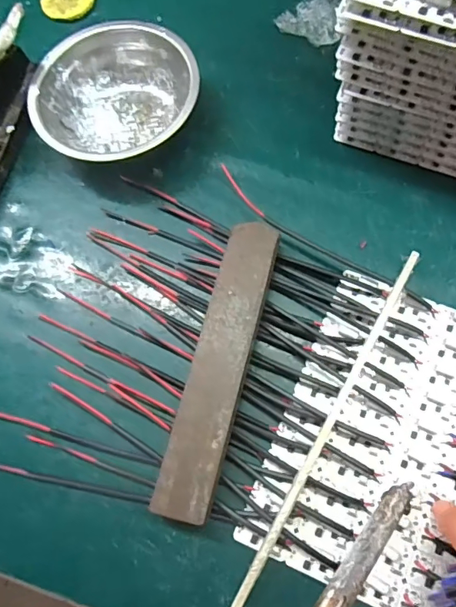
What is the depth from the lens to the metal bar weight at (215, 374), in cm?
32.0
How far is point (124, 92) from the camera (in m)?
0.361
